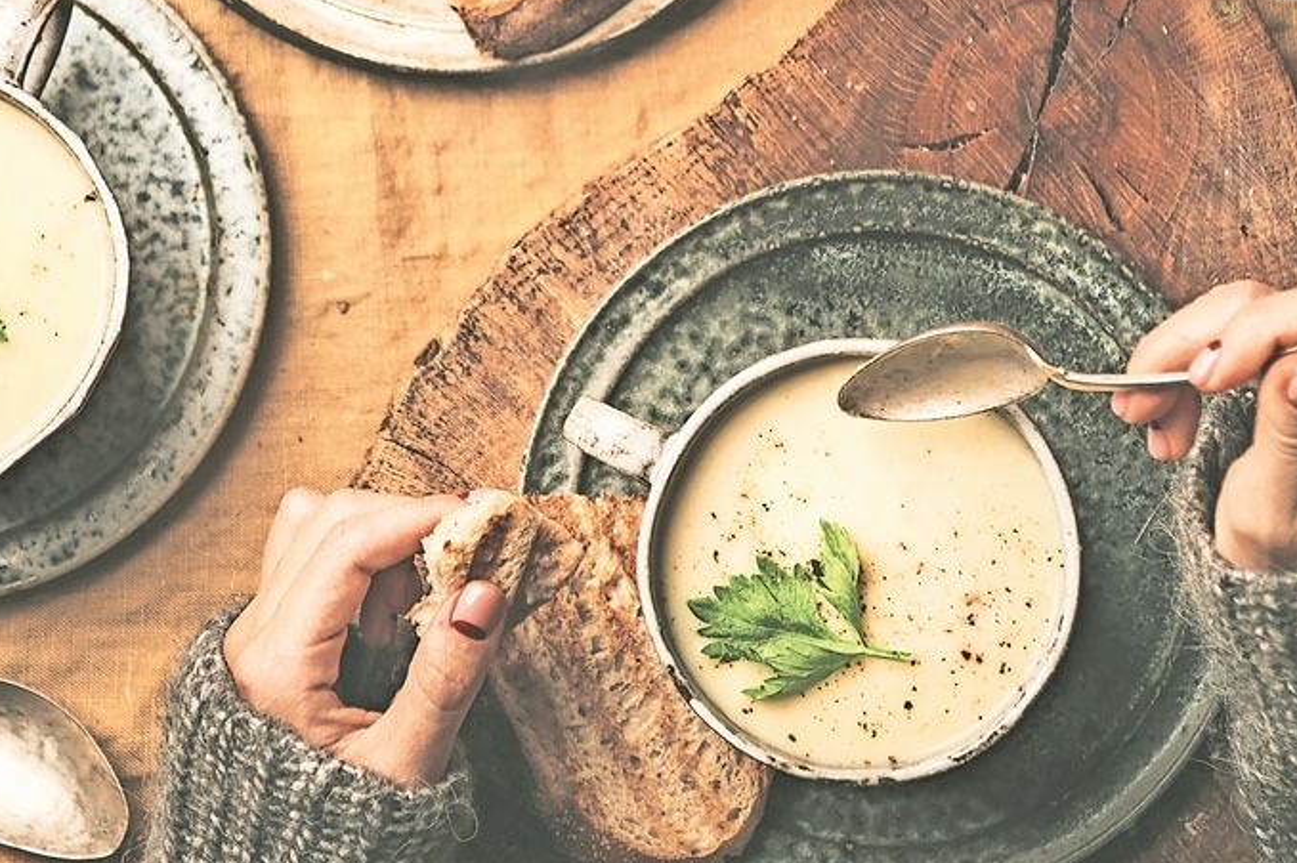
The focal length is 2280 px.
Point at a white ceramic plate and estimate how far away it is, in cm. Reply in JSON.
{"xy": [125, 411], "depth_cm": 64.6}
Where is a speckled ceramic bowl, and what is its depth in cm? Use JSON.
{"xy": [16, 86], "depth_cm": 62.3}
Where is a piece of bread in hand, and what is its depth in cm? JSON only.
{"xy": [596, 694], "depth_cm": 62.8}
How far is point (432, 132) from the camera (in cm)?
66.8
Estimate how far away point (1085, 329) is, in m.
0.626
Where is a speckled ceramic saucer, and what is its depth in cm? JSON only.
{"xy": [1101, 463], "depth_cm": 62.8}
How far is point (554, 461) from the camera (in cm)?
63.2
